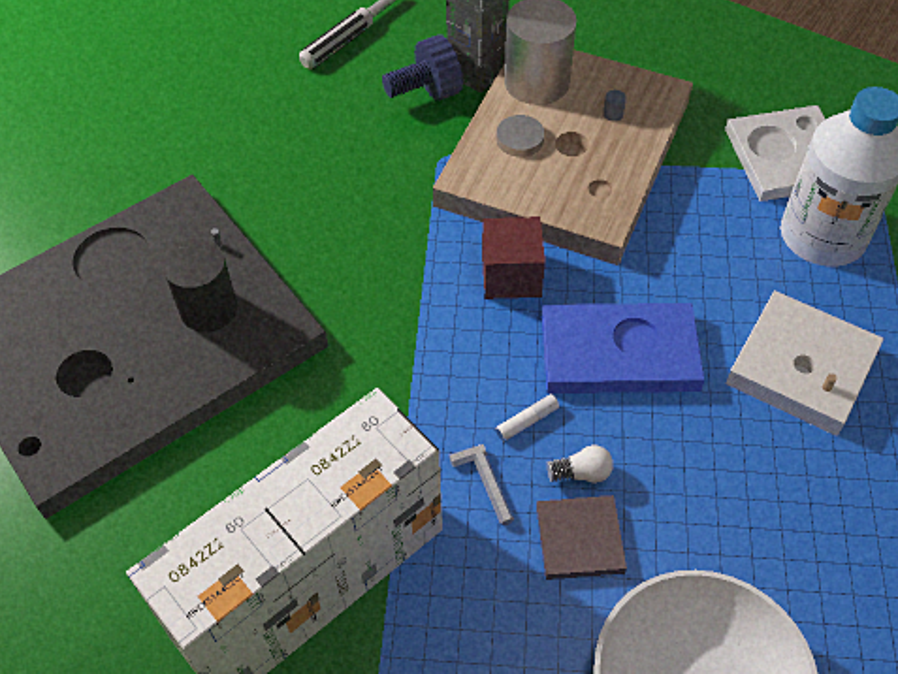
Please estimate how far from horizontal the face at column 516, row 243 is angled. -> Roughly 0°.
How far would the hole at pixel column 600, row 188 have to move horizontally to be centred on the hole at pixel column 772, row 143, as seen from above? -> Roughly 14.5 cm.
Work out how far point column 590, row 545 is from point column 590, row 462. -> Roughly 5.0 cm.
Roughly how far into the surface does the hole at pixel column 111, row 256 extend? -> Roughly 0.4 cm.
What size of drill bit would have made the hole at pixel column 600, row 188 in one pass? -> Roughly 1.8 cm.
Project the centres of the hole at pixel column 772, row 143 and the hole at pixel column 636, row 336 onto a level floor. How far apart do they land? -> Roughly 21.5 cm.
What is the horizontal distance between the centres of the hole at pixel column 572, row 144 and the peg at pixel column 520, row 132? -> Roughly 3.9 cm.
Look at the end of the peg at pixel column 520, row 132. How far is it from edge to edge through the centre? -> Roughly 3.6 cm.
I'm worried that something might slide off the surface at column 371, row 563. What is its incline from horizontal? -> Roughly 90°.
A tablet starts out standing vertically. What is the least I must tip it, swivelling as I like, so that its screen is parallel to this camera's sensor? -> Roughly 56°.
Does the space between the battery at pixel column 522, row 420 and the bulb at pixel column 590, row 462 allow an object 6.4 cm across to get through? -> No.
